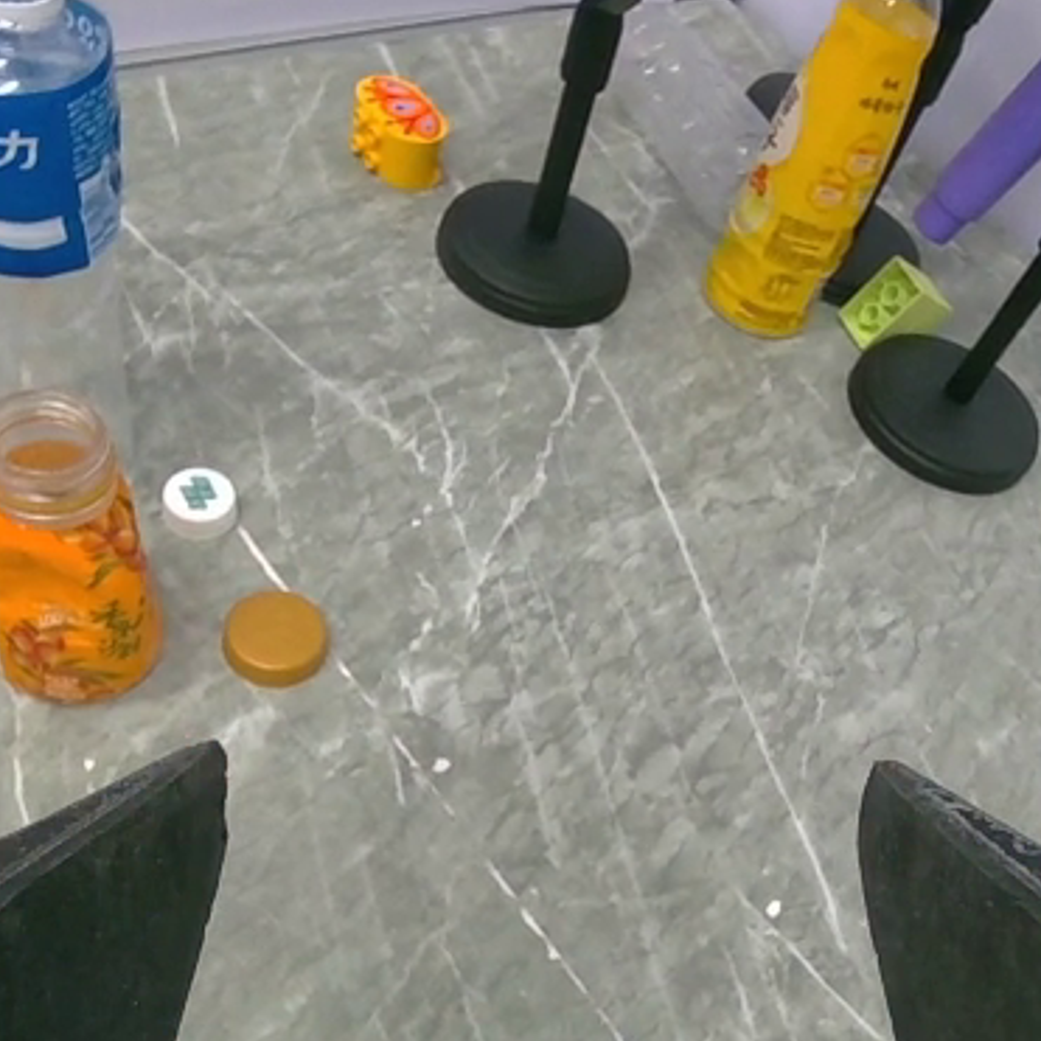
(1) In this photo, which way should my eyes move to go from the small orange bottle cap at pixel (273, 635) to the squat orange bottle at pixel (49, 559), left or right?
Solution: Left
(2) Which of the squat orange bottle at pixel (49, 559) or the white cap at pixel (200, 495) would leave more free room in a box after being packed?
Solution: The white cap
(3) Holding which one near the lens would let the robot see less of the scene, the white cap at pixel (200, 495) or the squat orange bottle at pixel (49, 559)?
Solution: The squat orange bottle
(4) Which way would you flick the small orange bottle cap at pixel (273, 635), left or right from the camera's view, to shrink its gap to the squat orange bottle at pixel (49, 559)?
Solution: Left
